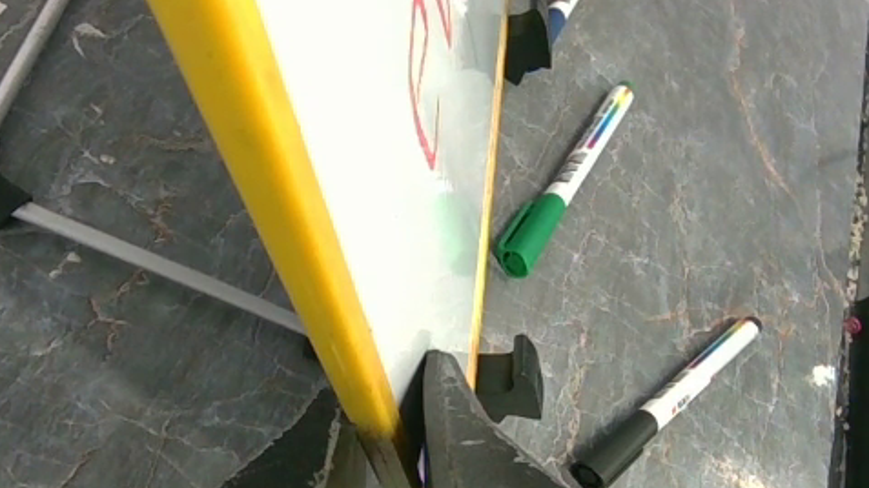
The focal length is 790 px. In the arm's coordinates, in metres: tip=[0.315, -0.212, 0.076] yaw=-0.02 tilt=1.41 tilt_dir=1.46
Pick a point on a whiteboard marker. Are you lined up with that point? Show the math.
Whiteboard marker: at (620, 445)
Spot straight below the gripper: (260, 461)
Offset right in the image ≈ 0.126 m
Offset up in the image ≈ 0.023 m
Image right, in the arm's axes = (cos(yaw), sin(yaw)) = (cos(-0.02), sin(-0.02)) = (1.000, -0.020)
Image up, in the arm's axes = (-sin(yaw), cos(yaw)) = (0.020, 1.000)
Move = offset right × image right + offset up × image up = 0.126 × (1.000, -0.020) + 0.023 × (0.020, 1.000) = (0.126, 0.020) m
Target = tip + move = (0.315, -0.212) + (0.126, 0.020) = (0.441, -0.192) m
Length of the move = √(0.126² + 0.020²) = 0.128 m
Lined up (within 0.02 m)? 0.128 ≥ 0.02, so no
